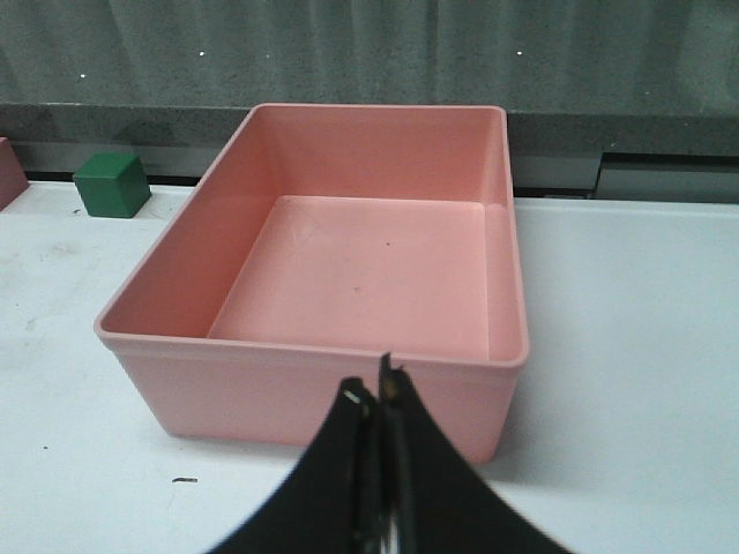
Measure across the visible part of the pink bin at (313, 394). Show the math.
Actual span ≈ 23.7 cm
Edge pixels: (129, 280), (523, 285)
Span in pixels = sqrt((523 - 129)^2 + (285 - 280)^2) = 394 px
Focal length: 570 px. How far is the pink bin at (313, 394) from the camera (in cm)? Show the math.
Distance = focal length * actual span / span in pixels = 570 * 23.7 / 394 = 34.3 cm
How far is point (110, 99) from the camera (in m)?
0.603
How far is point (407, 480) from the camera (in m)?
0.077
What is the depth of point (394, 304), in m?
0.469
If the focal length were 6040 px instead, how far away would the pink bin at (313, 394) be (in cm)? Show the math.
Distance = focal length * actual span / span in pixels = 6040 * 23.7 / 394 = 363.3 cm
